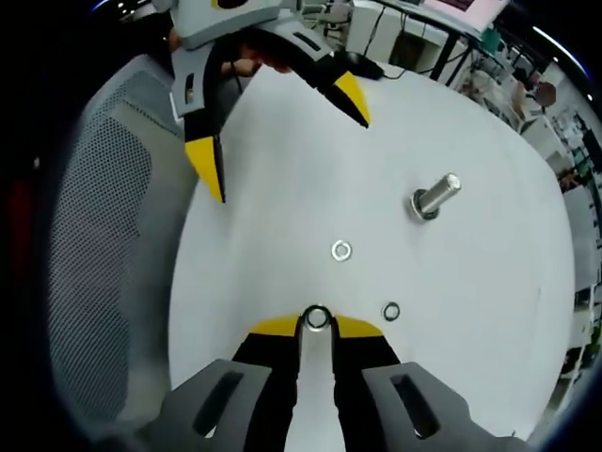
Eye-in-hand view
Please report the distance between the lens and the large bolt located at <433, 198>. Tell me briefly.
The large bolt located at <433, 198> sits about 15.4 centimetres away.
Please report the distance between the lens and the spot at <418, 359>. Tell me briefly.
The spot at <418, 359> sits about 14.7 centimetres away.
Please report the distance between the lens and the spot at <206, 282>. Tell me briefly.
The spot at <206, 282> sits about 16.4 centimetres away.
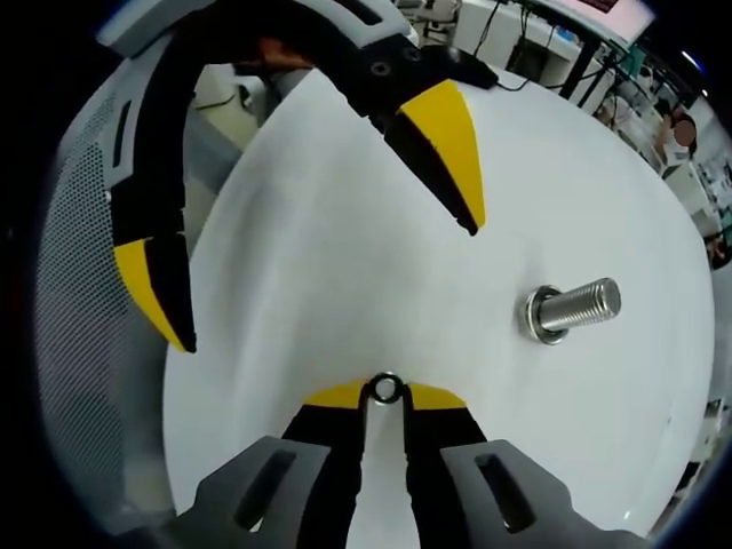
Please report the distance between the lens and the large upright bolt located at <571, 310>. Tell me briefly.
The large upright bolt located at <571, 310> sits about 8.7 centimetres away.
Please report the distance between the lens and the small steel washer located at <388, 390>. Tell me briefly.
The small steel washer located at <388, 390> sits about 12.0 centimetres away.
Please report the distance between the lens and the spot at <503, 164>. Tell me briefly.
The spot at <503, 164> sits about 16.2 centimetres away.
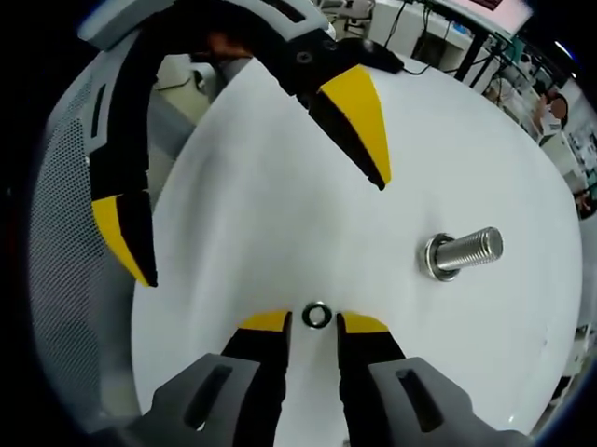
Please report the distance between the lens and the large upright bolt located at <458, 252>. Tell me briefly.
The large upright bolt located at <458, 252> sits about 9.1 centimetres away.
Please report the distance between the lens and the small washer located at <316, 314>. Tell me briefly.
The small washer located at <316, 314> sits about 12.1 centimetres away.
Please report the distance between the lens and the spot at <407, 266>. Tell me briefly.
The spot at <407, 266> sits about 12.9 centimetres away.
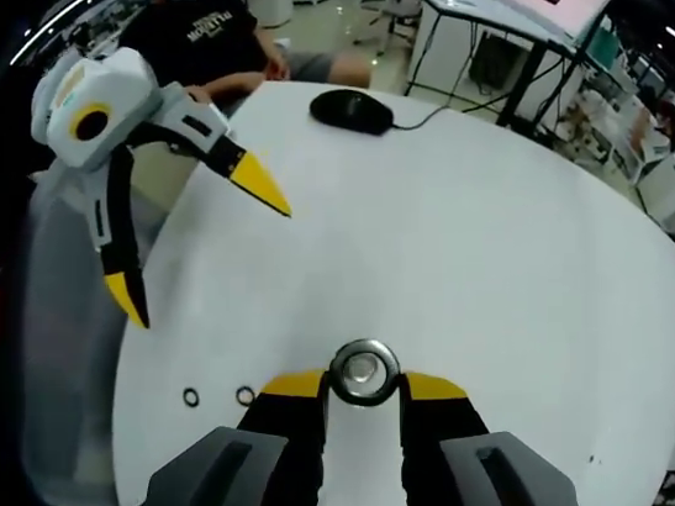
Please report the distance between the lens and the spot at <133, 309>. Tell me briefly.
The spot at <133, 309> sits about 14.4 centimetres away.
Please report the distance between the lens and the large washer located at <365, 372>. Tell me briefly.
The large washer located at <365, 372> sits about 13.1 centimetres away.
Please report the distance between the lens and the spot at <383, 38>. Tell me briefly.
The spot at <383, 38> sits about 178.8 centimetres away.
